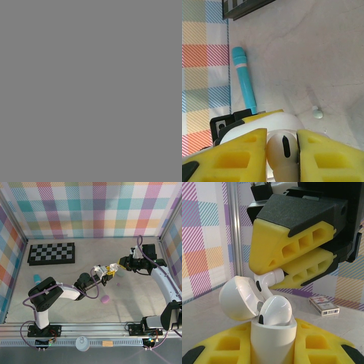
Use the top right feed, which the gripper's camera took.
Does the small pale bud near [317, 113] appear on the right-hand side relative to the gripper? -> yes
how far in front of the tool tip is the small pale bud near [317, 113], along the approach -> 23.6 cm from the fingertips.
